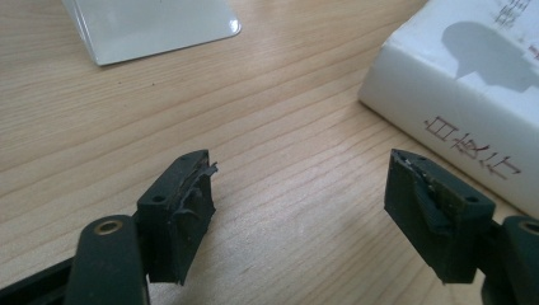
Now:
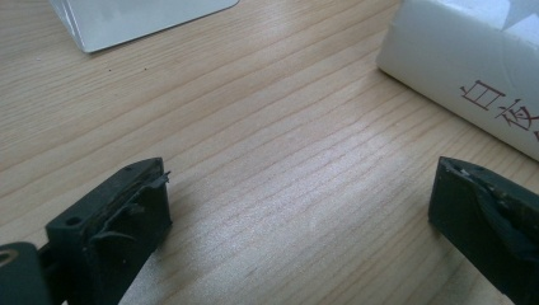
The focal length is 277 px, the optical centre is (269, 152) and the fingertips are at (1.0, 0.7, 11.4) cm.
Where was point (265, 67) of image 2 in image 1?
[261, 92]
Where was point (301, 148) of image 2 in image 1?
[291, 164]
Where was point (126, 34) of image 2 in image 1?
[136, 52]
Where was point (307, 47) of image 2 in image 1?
[299, 77]
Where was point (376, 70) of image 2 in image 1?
[357, 102]
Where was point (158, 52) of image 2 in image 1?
[165, 70]
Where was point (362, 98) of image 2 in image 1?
[345, 124]
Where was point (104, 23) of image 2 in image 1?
[117, 39]
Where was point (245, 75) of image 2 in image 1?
[245, 97]
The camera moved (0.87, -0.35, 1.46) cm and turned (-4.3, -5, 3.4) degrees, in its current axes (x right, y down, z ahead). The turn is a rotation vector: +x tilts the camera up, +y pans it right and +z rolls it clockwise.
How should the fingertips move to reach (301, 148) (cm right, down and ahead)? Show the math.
Match in image 1: (291, 164)
Lens distortion: small
Corrected for the turn = (291, 164) rotated by (4.3, 5, -3.4) degrees = (316, 141)
Parallax in x = 316 - 301 = 15 px
Pixels from centre = 316 - 269 = 47 px
Depth = (focal length · move right - pixels from centre · move ahead) / parallax = (277 · 0.87 - 47 · 1.46) / 15 = (240.99 - 68.62) / 15 = 172.37 / 15 = 11.5 cm
Right of the camera = (x - centre x) · depth / focal length = (301 - 269) · 11.5 / 277 = 1.3 cm
Down from the camera = (y - centre y) · depth / focal length = (148 - 152) · 11.5 / 277 = -0.2 cm
From the fingertips = (right, down, depth) - fingertips = (1.3, -0.2, 11.5) - (1.0, 0.7, 11.4) = (0.3, -0.9, 0.1) cm
Between the fingers? yes
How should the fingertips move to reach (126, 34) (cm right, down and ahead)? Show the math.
Match in image 1: (136, 52)
Lens distortion: small
Corrected for the turn = (136, 52) rotated by (4.3, 5, -3.4) degrees = (155, 40)
Parallax in x = 155 - 126 = 29 px
Pixels from centre = 155 - 269 = -114 px
Depth = (focal length · move right - pixels from centre · move ahead) / parallax = (277 · 0.87 - (-114) · 1.46) / 29 = (240.99 - (-166.44)) / 29 = 407.43 / 29 = 14.0 cm
Right of the camera = (x - centre x) · depth / focal length = (126 - 269) · 14.0 / 277 = -7.2 cm
Down from the camera = (y - centre y) · depth / focal length = (34 - 152) · 14.0 / 277 = -6.0 cm
From the fingertips = (right, down, depth) - fingertips = (-7.2, -6.0, 14.0) - (1.0, 0.7, 11.4) = (-8.2, -6.7, 2.6) cm
Between the fingers? no
